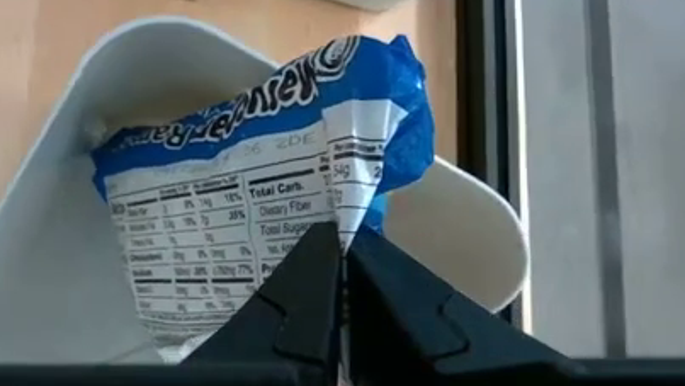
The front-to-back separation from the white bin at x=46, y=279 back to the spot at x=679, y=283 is 144cm.
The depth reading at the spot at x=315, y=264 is 9cm.
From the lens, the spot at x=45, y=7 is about 19cm away.
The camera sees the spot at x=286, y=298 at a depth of 7cm.
